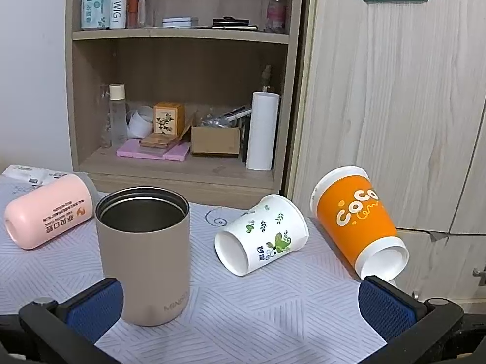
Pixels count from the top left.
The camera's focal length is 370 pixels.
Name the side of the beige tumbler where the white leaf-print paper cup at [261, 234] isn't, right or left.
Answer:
left
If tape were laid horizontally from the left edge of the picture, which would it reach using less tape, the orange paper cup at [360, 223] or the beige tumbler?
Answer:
the beige tumbler
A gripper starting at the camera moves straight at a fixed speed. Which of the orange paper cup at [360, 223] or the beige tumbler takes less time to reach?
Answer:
the beige tumbler
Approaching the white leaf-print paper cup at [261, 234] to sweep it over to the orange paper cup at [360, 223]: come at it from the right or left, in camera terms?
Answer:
left
